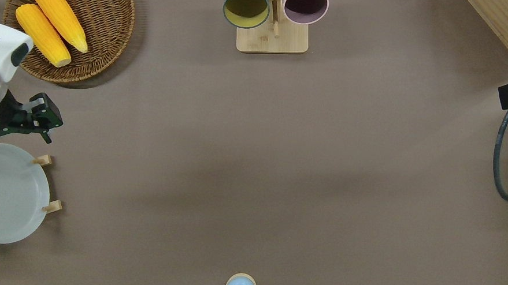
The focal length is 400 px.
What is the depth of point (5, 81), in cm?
46.0
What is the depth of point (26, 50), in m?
0.49
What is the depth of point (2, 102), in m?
0.47
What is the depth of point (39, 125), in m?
0.57
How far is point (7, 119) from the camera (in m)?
0.50
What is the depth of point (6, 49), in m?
0.46
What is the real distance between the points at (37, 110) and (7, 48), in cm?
11.4
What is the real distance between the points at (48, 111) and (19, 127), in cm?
4.0
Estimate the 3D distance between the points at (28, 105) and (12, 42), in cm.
10.3
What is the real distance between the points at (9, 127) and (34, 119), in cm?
5.4
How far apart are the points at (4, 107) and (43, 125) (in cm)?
10.2
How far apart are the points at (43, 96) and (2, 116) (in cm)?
7.1
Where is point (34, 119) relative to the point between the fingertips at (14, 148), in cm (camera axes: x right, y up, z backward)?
4.3, 4.5, 2.1
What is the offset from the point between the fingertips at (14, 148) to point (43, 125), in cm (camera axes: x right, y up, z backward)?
5.5, 3.6, 2.1
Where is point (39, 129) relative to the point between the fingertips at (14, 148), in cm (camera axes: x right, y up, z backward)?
5.5, 3.2, 3.0
